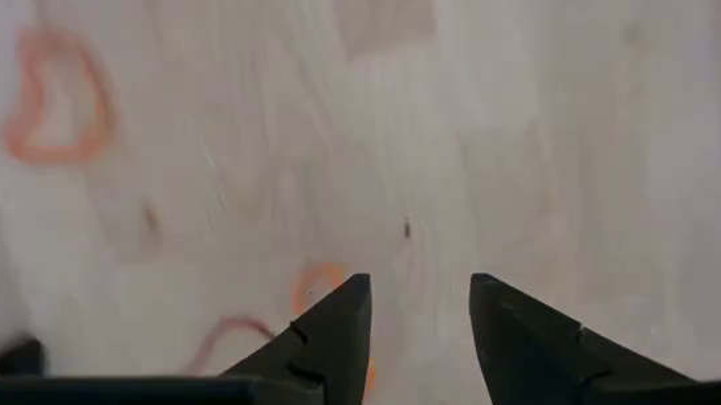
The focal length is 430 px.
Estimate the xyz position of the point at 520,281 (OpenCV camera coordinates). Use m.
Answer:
(0.085, 0.042, 0.223)

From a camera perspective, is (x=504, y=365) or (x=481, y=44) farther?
(x=481, y=44)

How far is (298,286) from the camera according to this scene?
0.734ft

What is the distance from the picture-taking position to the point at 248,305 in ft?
0.735

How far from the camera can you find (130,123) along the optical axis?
22.1 cm

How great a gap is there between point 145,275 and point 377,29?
0.571ft

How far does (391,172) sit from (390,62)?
56mm

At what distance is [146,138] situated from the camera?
8.72 inches

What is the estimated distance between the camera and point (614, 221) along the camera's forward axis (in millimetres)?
222

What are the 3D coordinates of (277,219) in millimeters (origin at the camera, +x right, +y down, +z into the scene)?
(-42, 9, 223)

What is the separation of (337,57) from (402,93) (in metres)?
0.037

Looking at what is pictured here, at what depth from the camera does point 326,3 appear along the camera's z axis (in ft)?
0.717

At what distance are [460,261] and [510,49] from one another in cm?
11.3

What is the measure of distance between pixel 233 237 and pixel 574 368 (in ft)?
0.624

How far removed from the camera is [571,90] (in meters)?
0.220

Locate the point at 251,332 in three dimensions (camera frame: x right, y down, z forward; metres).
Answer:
(-0.057, 0.069, 0.225)

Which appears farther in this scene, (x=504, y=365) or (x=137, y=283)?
(x=137, y=283)

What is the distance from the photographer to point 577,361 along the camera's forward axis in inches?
2.37

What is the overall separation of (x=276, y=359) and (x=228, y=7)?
0.205 m

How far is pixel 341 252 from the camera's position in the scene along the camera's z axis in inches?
8.78

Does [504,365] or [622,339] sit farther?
[622,339]
